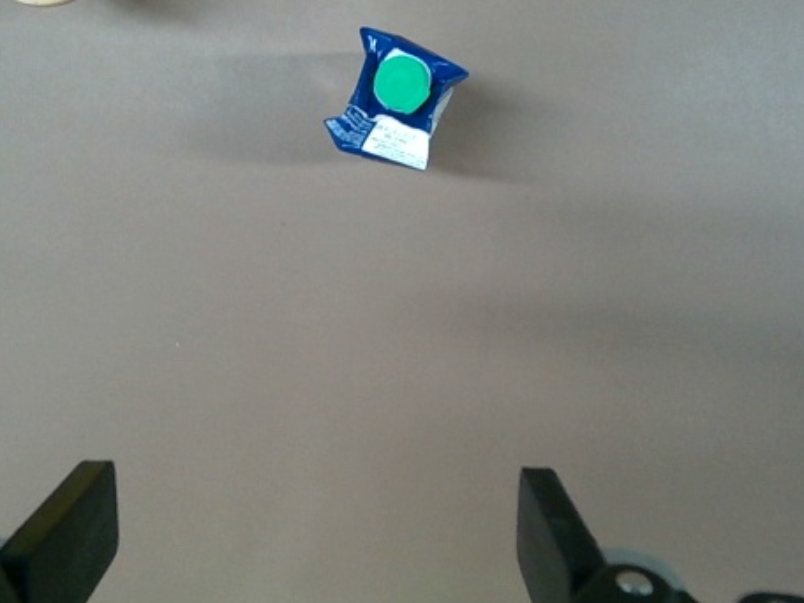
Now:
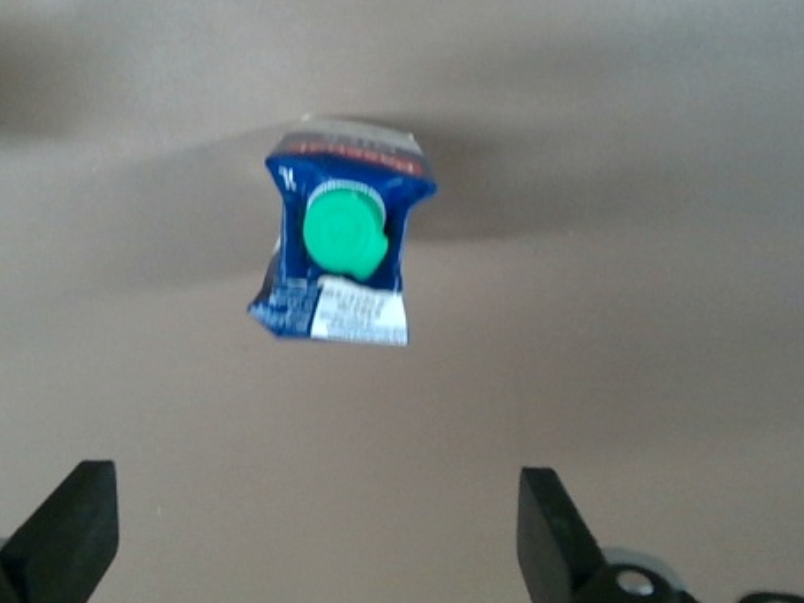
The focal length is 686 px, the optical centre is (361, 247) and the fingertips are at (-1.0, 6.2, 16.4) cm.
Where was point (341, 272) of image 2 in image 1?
[393, 110]
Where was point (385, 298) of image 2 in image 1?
[417, 134]
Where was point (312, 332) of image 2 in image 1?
[363, 148]
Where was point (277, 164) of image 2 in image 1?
[367, 33]
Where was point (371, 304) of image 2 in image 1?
[407, 137]
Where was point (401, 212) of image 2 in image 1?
[441, 82]
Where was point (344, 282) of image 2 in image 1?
[392, 121]
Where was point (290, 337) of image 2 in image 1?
[346, 150]
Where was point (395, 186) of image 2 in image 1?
[442, 65]
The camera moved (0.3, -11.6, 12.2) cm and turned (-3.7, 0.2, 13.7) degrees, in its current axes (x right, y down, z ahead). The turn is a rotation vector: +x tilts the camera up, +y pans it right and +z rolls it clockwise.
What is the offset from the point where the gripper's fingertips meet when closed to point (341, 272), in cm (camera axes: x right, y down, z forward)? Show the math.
In image 1: (393, 110)
Lens distortion: small
Corrected for the turn = (393, 110) rotated by (3.7, -0.2, -13.7) degrees = (352, 60)
Disparity in y = 60 - 272 = -212 px
Pixels from centre = 60 - 247 = -187 px
Depth = (focal length * move down - pixels from centre * move ahead) / disparity = (686 * (-11.6) - (-187) * 12.2) / (-212) = (-7957.6 - (-2281.4)) / (-212) = -5676.2 / (-212) = 26.8 cm
Right of the camera = (x - centre x) * depth / focal length = (341 - 361) * 26.8 / 686 = -0.8 cm
Down from the camera = (y - centre y) * depth / focal length = (272 - 247) * 26.8 / 686 = 1.0 cm
From the fingertips = (right, down, depth) - fingertips = (-0.8, 1.0, 26.8) - (-1.0, 6.2, 16.4) = (0.2, -5.2, 10.4) cm
Would closing now pinch that exact spot? no
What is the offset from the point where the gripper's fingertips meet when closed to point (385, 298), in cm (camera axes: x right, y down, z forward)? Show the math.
In image 1: (417, 134)
Lens distortion: small
Corrected for the turn = (417, 134) rotated by (3.7, -0.2, -13.7) degrees = (381, 78)
Disparity in y = 78 - 298 = -220 px
Pixels from centre = 78 - 247 = -169 px
Depth = (focal length * move down - pixels from centre * move ahead) / disparity = (686 * (-11.6) - (-169) * 12.2) / (-220) = (-7957.6 - (-2061.8)) / (-220) = -5895.8 / (-220) = 26.8 cm
Right of the camera = (x - centre x) * depth / focal length = (385 - 361) * 26.8 / 686 = 0.9 cm
Down from the camera = (y - centre y) * depth / focal length = (298 - 247) * 26.8 / 686 = 2.0 cm
From the fingertips = (right, down, depth) - fingertips = (0.9, 2.0, 26.8) - (-1.0, 6.2, 16.4) = (1.9, -4.2, 10.4) cm
Would closing now pinch that exact spot? no
